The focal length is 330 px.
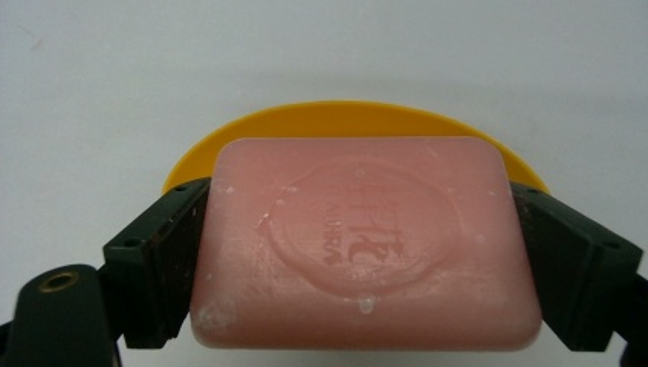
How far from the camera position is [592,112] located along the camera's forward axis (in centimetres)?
16.2

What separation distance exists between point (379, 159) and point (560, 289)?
1.87 inches

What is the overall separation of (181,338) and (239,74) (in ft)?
0.466

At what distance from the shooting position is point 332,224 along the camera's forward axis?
0.074 m

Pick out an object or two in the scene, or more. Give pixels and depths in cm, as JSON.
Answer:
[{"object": "orange dish", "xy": [359, 124], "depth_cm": 12.0}, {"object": "pink soap bar", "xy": [362, 246], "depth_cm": 7.2}]

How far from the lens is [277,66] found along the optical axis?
0.624ft

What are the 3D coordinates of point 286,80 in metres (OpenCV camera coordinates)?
(-0.021, -0.058, 0.187)

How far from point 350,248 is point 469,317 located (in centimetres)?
2.8

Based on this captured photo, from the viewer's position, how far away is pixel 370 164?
82mm

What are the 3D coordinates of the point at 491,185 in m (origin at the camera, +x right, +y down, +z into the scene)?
(0.040, 0.001, 0.080)

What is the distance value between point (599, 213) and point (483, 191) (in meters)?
0.113

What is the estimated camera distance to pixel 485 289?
0.069 metres

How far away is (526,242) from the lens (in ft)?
0.258

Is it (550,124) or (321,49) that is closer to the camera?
(550,124)

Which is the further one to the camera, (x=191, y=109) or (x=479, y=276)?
(x=191, y=109)

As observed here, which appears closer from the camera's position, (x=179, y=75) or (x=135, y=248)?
(x=135, y=248)

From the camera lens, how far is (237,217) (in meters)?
0.077

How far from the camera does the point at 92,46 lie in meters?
0.211
